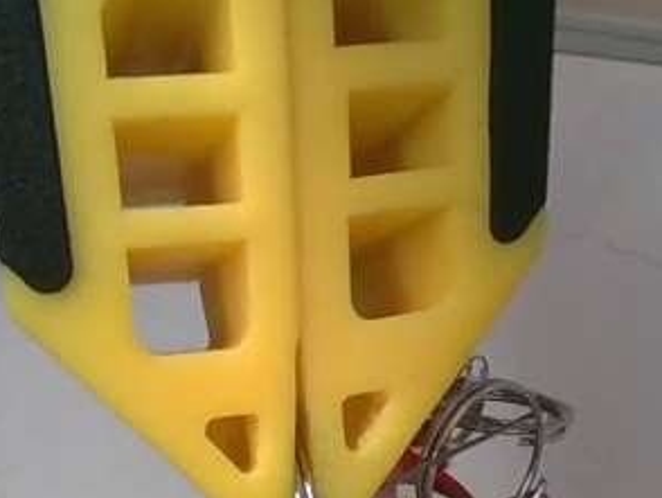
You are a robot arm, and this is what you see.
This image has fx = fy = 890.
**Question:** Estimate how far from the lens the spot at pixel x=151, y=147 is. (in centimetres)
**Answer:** 7.8

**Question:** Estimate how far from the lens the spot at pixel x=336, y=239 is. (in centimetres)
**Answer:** 8.1

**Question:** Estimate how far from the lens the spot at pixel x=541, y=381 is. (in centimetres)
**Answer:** 54.1

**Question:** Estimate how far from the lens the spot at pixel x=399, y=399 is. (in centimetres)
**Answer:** 8.5

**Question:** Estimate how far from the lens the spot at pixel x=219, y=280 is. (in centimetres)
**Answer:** 8.5

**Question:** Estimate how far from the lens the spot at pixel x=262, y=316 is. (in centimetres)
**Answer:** 7.9

